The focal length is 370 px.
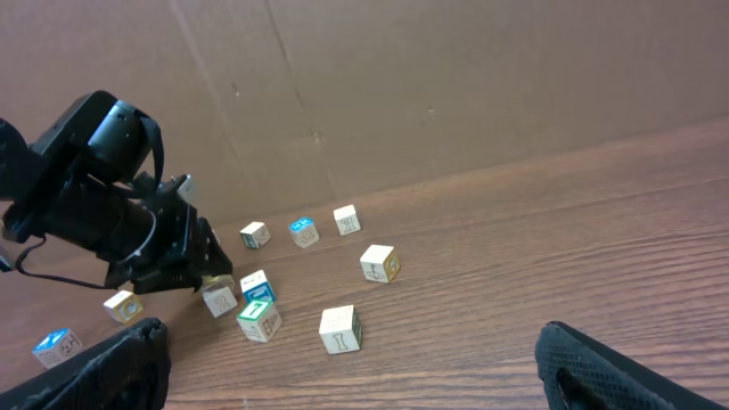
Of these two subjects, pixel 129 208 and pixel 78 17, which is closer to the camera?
pixel 129 208

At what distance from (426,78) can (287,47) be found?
0.215 metres

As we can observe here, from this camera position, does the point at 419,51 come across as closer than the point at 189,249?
No

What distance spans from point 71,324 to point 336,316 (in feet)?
1.471

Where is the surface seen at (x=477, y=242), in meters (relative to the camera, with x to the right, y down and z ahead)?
(0.135, 0.045, 0.428)

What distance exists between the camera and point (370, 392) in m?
0.293

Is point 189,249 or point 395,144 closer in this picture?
point 189,249

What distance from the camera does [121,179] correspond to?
0.331 metres

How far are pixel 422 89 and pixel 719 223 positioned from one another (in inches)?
14.99

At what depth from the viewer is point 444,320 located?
33.7cm

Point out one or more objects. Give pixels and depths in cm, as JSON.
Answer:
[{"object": "cardboard wall", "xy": [433, 80], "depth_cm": 55.6}]

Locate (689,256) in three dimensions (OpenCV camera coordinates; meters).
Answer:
(0.288, 0.047, 0.321)

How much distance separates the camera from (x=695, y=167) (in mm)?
437

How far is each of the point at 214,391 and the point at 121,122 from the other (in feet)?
0.846

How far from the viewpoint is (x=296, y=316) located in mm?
403

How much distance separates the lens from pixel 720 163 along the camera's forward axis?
0.430 metres

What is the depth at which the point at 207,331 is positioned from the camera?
424mm

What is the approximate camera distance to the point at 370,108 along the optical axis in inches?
23.05
